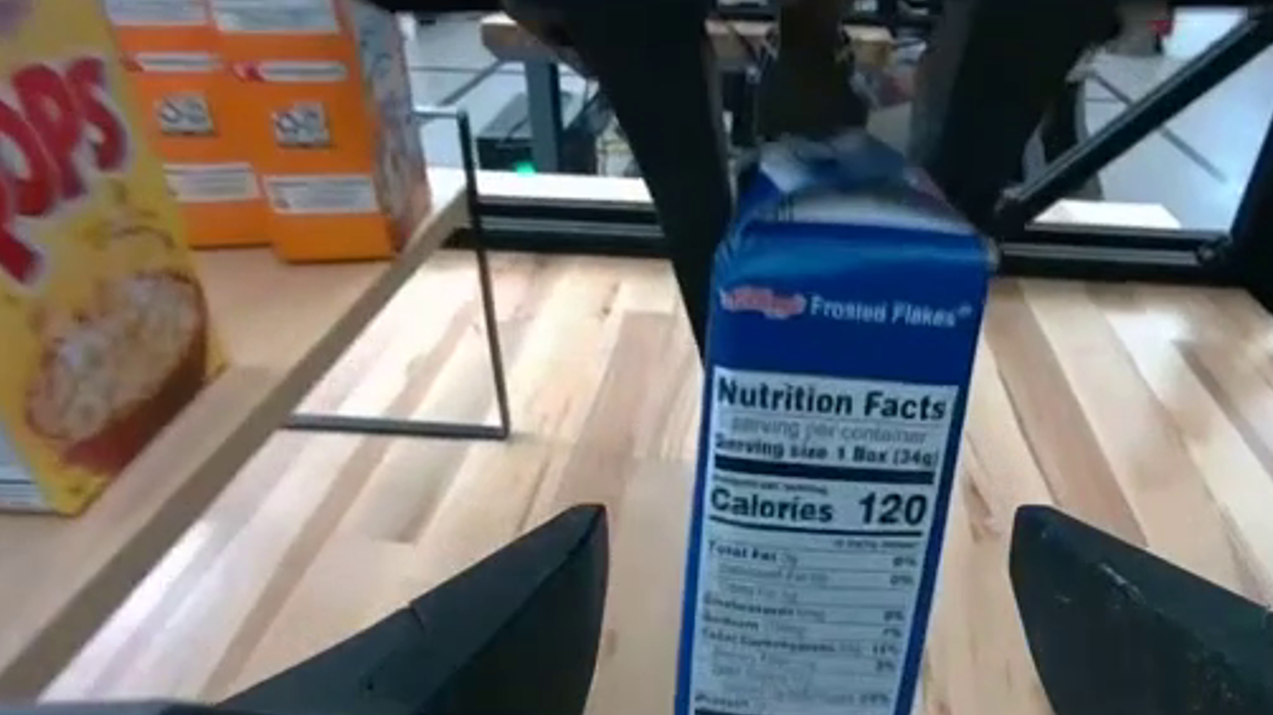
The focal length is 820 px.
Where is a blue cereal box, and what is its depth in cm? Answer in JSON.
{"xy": [822, 488], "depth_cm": 12.6}
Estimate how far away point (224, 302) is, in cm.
27.5
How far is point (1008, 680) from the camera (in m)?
0.338
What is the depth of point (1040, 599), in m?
0.098
